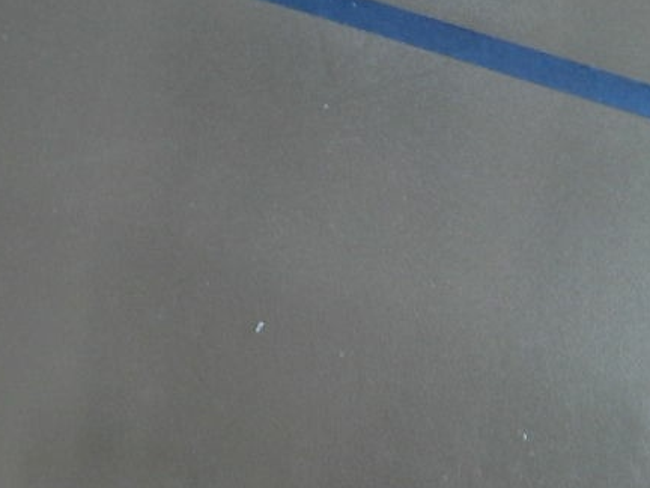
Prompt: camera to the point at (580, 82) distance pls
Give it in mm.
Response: about 203 mm

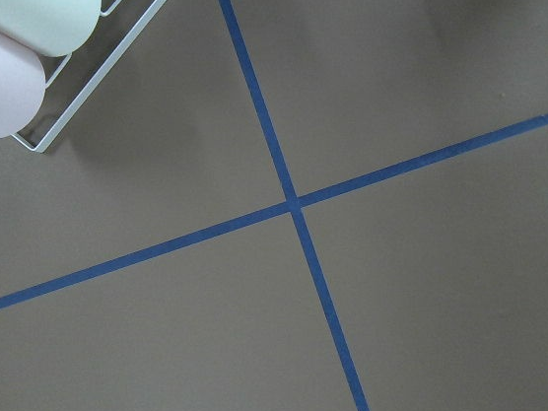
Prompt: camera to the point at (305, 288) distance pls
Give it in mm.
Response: about 410 mm

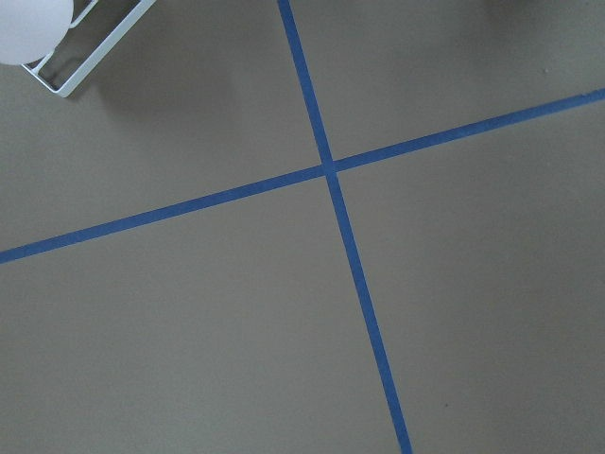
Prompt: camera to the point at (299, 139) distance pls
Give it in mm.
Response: about 382 mm

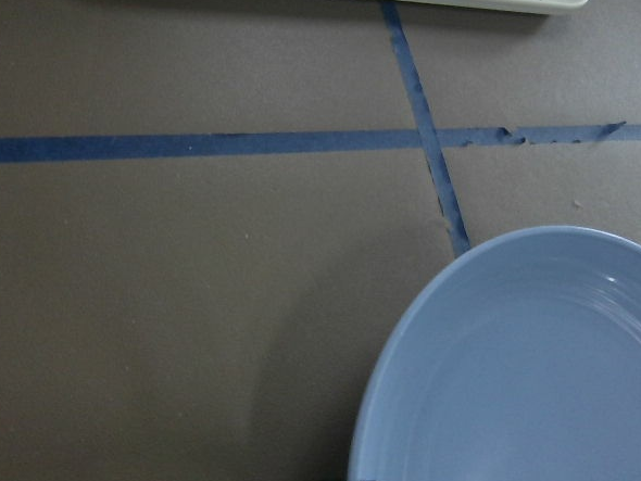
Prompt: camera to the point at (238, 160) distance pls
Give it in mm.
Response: about 203 mm

